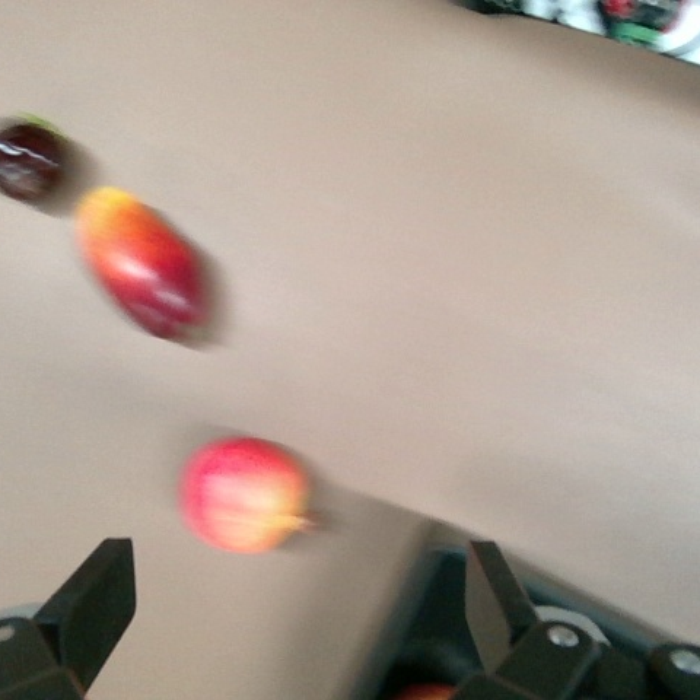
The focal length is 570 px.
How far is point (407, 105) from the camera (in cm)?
42.6
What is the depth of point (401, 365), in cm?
42.1
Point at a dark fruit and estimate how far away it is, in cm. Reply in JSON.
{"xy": [25, 156], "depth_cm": 40.8}
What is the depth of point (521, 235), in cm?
41.5
